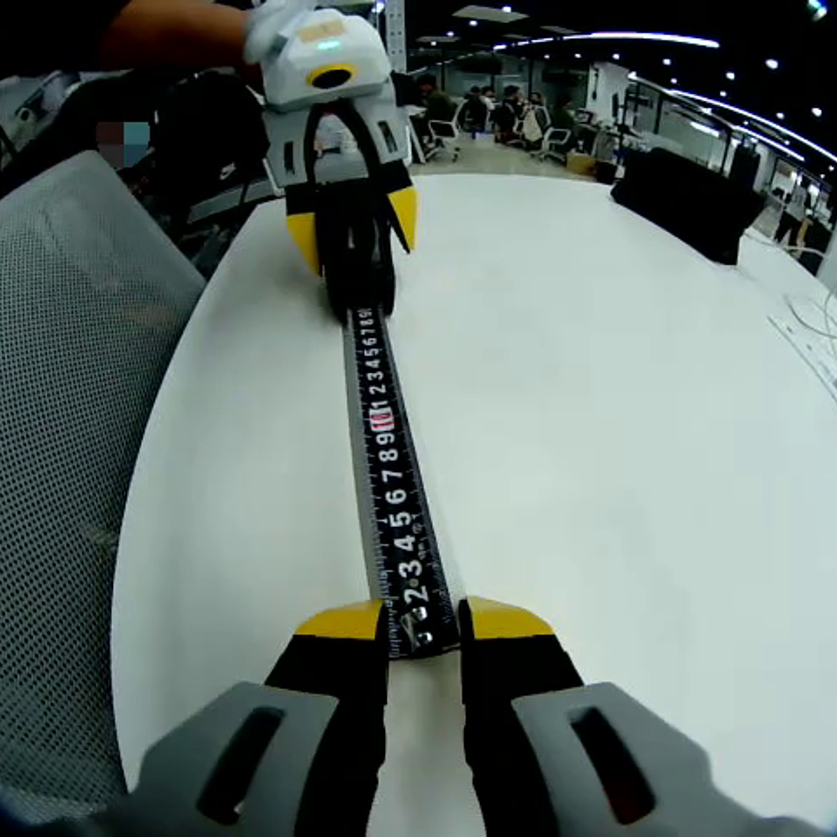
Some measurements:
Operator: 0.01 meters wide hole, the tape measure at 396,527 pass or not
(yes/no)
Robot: No.
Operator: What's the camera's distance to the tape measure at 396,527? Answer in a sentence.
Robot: Seen from the camera, the tape measure at 396,527 lies at a depth of 13.5 centimeters.
